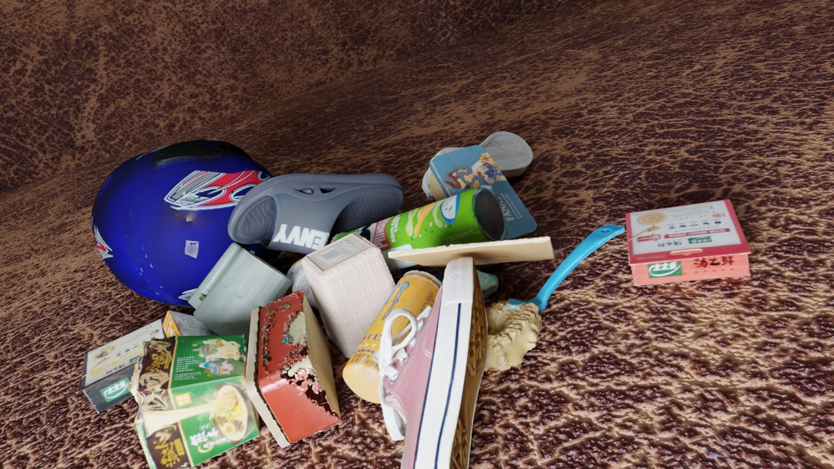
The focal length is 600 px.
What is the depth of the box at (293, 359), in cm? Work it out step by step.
Edges: (259, 307), (313, 434)
True span parallel to the image plane ≈ 14.7 cm
Apparent span = √((313 - 259)² + (434 - 307)²) = 138 px
Depth = focal length · true span / apparent span = 600 · 14.7 / 138 = 63.9 cm
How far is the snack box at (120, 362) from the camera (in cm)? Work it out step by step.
Edges: (82, 374), (165, 335)
True span parallel to the image plane ≈ 11.8 cm
Apparent span = √((165 - 82)² + (374 - 335)²) = 92 px
Depth = focal length · true span / apparent span = 600 · 11.8 / 92 = 77.0 cm
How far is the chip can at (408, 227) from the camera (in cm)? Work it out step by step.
Edges: (332, 241), (494, 193)
True span parallel to the image plane ≈ 21.1 cm
Apparent span = √((494 - 332)² + (241 - 193)²) = 169 px
Depth = focal length · true span / apparent span = 600 · 21.1 / 169 = 74.9 cm
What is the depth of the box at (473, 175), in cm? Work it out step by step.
Edges: (428, 166), (536, 224)
True span parallel to the image plane ≈ 16.4 cm
Apparent span = √((536 - 428)² + (224 - 166)²) = 123 px
Depth = focal length · true span / apparent span = 600 · 16.4 / 123 = 80.0 cm
